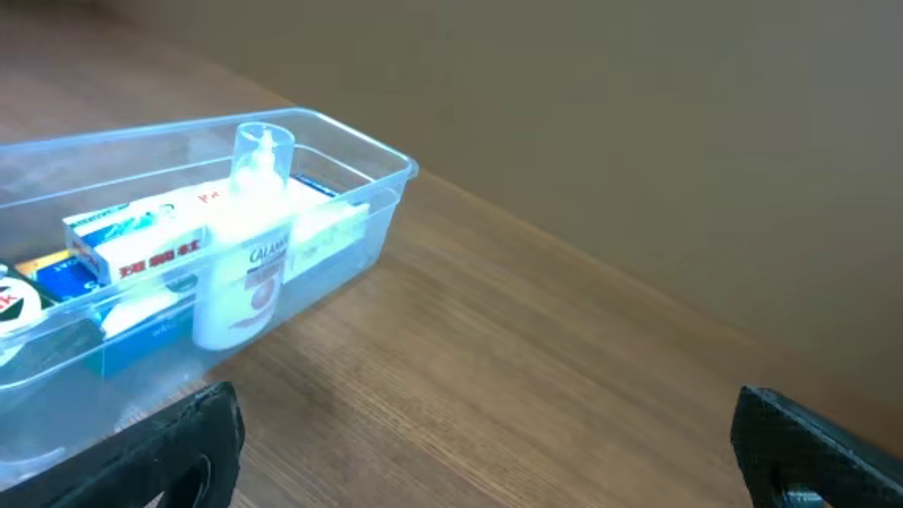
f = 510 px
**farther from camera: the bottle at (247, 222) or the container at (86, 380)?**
That would be the bottle.

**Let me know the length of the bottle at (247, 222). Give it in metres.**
I'd guess 0.142 metres.

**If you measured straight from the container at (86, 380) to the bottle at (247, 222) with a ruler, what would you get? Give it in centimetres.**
It's about 10.9 centimetres.

